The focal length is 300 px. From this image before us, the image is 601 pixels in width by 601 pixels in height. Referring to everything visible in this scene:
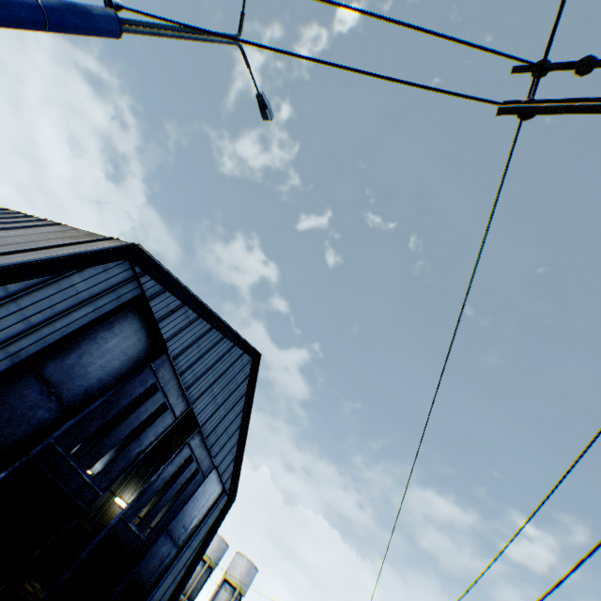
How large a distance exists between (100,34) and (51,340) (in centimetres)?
1121

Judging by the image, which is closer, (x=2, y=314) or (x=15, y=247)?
(x=2, y=314)

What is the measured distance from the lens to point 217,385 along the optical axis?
19797mm

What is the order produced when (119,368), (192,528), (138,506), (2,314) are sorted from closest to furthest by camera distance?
(2,314)
(119,368)
(138,506)
(192,528)

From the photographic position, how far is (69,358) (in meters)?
11.9

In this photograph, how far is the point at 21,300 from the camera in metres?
9.72

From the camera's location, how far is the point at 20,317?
9.81 m

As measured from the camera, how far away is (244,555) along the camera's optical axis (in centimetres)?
4412

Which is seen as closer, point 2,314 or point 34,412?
point 2,314

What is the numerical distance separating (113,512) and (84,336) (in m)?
23.2

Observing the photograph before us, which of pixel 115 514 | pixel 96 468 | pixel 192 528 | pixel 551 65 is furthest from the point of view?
pixel 96 468

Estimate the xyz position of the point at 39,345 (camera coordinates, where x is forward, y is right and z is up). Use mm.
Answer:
(10484, -9092, -1556)

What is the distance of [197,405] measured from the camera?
18578 millimetres

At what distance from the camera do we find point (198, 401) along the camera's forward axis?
1856 cm

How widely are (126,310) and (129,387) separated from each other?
3.58 m

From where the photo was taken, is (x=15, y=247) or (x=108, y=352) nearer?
(x=15, y=247)

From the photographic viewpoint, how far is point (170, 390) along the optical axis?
1609 cm

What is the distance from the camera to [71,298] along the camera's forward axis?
1098cm

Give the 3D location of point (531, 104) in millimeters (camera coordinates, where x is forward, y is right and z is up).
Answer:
(2293, 1766, 1494)

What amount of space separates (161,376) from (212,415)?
635cm

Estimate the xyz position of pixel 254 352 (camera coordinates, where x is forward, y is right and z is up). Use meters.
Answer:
(22.59, -3.42, -3.92)

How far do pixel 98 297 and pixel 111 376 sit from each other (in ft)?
13.4

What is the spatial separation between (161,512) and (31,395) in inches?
806
